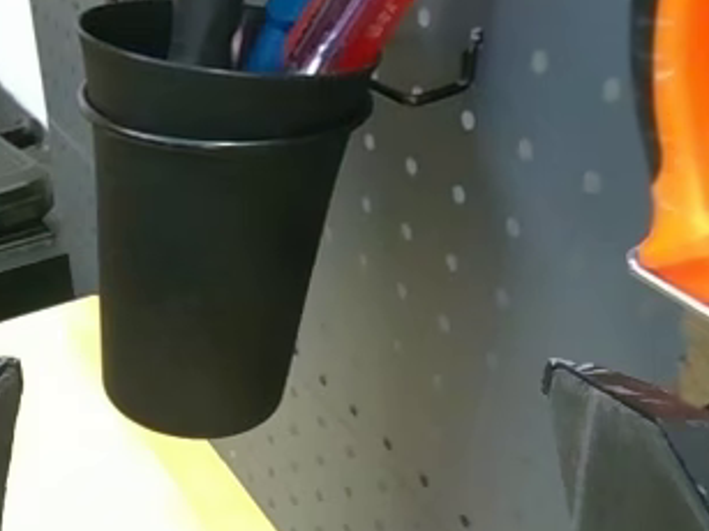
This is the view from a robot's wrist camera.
[INFO] straight-line distance pixel 386,199 to pixel 666,453 (cm): 23.8
[INFO] depth of pixel 666,453 (cm): 10.0
[INFO] distance from camera to pixel 474,515 (cm): 33.5
[INFO] shallower of pixel 687,522 and pixel 206,363: pixel 687,522
[INFO] distance from camera to pixel 465,68 (cm): 27.7
[INFO] Distance (pixel 206,363, pixel 465,68) (cm): 11.4
[INFO] true distance pixel 687,522 to pixel 474,515 (cm): 25.1
[INFO] pixel 118,285 range from camera (cm): 26.4
